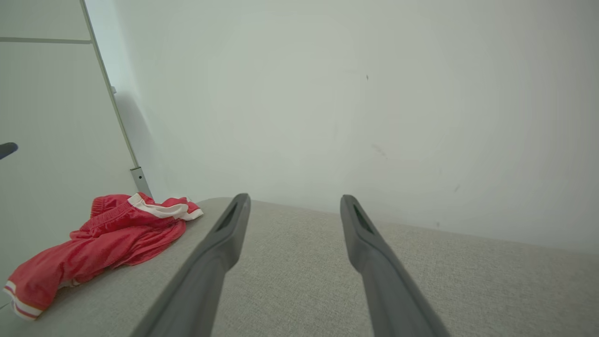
How far does the camera sit from the garment at pixel <108, 238>?
~335 millimetres
The surface at <135, 96> farther than the surface at <236, 43> by?
~391 millimetres
Using depth, how far is the surface at <135, 96> from the garment at pixel <108, 238>?
~945 millimetres
how far apart the surface at <285, 58> and the surface at <86, 98>
~846 millimetres
